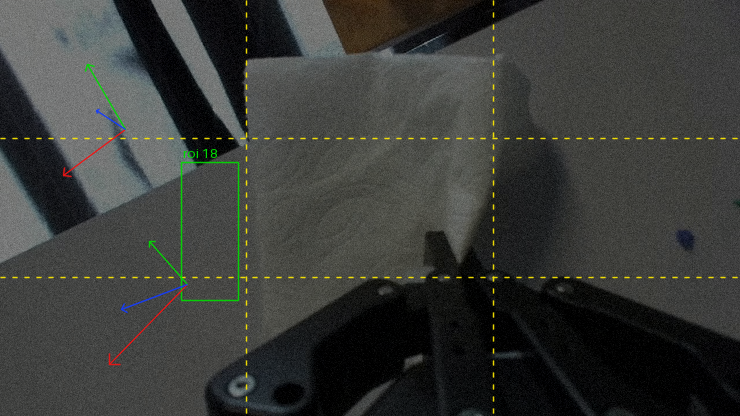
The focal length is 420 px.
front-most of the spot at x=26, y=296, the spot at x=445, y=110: the spot at x=445, y=110
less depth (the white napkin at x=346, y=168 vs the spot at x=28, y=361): the white napkin at x=346, y=168
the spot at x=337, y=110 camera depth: 162 mm
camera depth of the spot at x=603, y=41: 168 mm
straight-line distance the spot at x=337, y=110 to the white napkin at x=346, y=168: 22 mm
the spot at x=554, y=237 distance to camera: 185 mm
